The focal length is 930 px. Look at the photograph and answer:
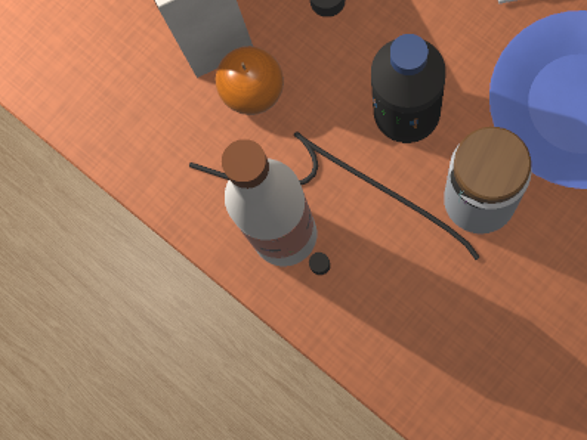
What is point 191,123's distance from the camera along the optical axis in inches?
34.85

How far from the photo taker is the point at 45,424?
160.2 centimetres

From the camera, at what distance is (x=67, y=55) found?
91.5 centimetres

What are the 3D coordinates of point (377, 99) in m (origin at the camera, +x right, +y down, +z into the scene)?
(0.072, -0.102, 0.787)

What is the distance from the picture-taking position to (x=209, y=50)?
33.68 inches

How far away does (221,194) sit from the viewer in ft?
2.841

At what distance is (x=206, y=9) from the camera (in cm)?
78.7

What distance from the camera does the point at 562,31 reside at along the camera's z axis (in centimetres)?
85.3

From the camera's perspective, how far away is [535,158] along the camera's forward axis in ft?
2.713

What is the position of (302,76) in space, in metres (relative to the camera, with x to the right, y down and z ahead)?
(0.009, -0.136, 0.884)

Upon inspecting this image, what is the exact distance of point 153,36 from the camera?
91.0 centimetres
